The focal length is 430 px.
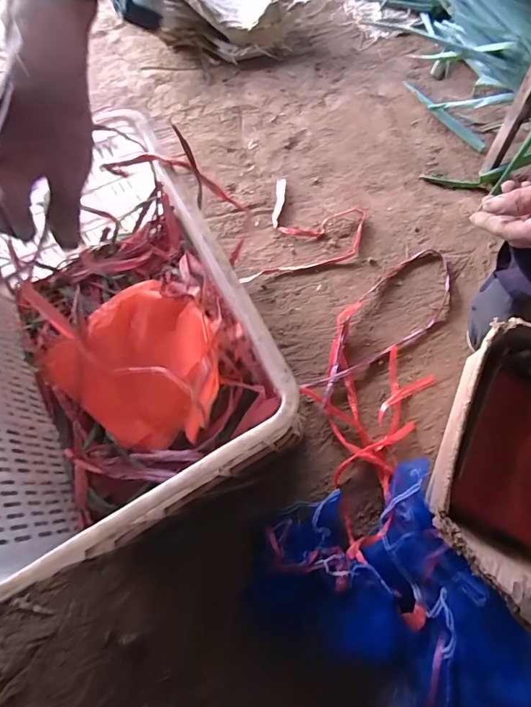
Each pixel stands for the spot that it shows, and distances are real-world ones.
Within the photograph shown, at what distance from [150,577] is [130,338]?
1.270ft

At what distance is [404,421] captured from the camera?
31.13 inches

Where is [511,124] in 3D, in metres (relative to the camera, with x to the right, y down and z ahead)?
(0.500, -0.465, 0.735)

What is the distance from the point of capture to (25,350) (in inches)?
32.57

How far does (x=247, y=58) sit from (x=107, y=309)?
0.81m

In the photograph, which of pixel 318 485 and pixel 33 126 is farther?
pixel 318 485

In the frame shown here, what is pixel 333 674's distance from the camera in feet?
2.32

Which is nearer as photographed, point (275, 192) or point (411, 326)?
point (411, 326)

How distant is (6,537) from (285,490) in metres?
0.39

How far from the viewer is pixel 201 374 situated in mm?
632

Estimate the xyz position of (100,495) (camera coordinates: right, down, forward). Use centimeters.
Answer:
(-23.1, 19.9, 74.4)

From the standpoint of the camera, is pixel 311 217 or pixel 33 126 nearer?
pixel 33 126

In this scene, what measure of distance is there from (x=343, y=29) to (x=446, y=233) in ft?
2.46

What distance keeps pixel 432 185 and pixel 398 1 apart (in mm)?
691

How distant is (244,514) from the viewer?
80.7 centimetres

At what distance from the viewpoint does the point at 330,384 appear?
2.662ft

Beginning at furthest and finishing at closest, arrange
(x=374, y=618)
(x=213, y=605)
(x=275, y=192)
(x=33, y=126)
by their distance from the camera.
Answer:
(x=275, y=192) → (x=213, y=605) → (x=374, y=618) → (x=33, y=126)

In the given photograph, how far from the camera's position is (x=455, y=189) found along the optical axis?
2.996 ft

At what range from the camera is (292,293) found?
882 mm

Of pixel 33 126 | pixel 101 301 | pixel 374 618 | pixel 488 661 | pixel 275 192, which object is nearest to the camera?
pixel 33 126

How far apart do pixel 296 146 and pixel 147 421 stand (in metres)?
0.70

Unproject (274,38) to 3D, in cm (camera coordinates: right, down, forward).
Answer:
(3.2, -88.0, 108.7)

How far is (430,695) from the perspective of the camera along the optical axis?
0.61m
